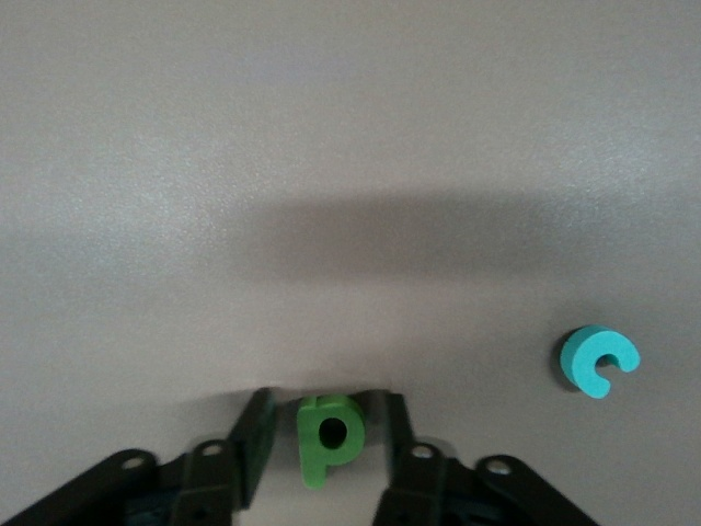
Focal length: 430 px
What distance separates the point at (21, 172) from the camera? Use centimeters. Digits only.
14.2

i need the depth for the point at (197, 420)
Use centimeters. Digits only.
15.5

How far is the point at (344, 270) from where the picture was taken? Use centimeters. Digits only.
15.1

